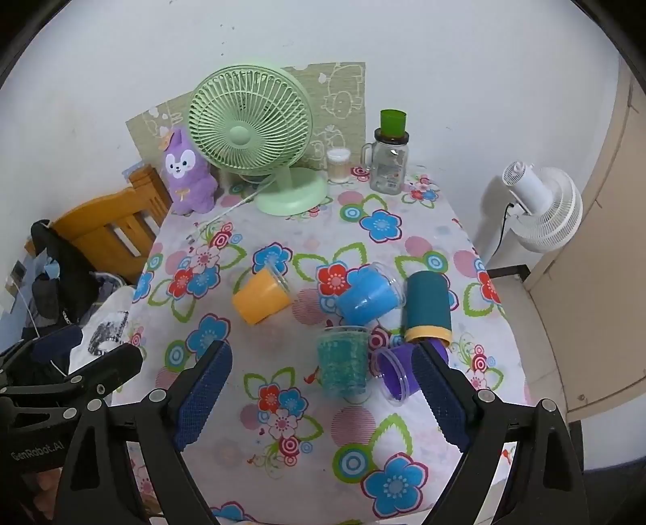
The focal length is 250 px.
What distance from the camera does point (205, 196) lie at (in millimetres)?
529

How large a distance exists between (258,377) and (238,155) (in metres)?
0.348

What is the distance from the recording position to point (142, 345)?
1.190ft

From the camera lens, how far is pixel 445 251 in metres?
0.425

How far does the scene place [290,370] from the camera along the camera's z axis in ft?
1.084

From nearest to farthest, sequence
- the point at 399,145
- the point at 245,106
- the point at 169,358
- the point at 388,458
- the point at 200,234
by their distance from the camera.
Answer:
1. the point at 388,458
2. the point at 245,106
3. the point at 169,358
4. the point at 399,145
5. the point at 200,234

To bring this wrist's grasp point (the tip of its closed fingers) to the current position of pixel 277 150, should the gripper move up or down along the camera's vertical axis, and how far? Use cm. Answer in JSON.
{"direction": "up", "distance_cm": 23.6}

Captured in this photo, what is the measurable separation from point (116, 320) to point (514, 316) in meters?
1.732

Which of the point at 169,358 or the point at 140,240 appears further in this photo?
the point at 140,240

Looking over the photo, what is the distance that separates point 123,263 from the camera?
2.485ft

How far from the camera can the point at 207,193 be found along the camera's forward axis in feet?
1.731

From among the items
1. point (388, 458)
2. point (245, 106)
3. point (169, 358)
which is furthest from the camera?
point (169, 358)

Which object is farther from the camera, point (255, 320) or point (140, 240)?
point (140, 240)

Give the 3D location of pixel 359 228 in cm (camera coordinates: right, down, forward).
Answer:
(7.4, -9.2, 47.4)

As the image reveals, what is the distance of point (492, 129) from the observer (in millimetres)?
502

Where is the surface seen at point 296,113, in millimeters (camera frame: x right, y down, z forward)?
(-37, -241, 310)

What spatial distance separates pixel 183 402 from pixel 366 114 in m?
0.627

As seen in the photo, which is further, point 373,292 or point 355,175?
point 355,175

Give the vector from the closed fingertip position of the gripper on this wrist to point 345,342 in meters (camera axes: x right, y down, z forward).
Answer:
(0.026, 0.040, 0.150)

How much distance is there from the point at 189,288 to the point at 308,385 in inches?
11.42

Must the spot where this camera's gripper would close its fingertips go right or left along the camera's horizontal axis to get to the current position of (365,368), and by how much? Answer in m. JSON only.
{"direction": "right", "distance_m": 0.053}

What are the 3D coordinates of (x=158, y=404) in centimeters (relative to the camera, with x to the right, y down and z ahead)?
(-5.6, 4.4, 6.4)

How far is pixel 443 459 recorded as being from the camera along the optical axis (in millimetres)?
230

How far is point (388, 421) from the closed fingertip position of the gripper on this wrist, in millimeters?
228

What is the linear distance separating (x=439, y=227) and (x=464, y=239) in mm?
58

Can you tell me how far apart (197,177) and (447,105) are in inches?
25.37

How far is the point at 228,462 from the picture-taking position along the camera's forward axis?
25.3cm
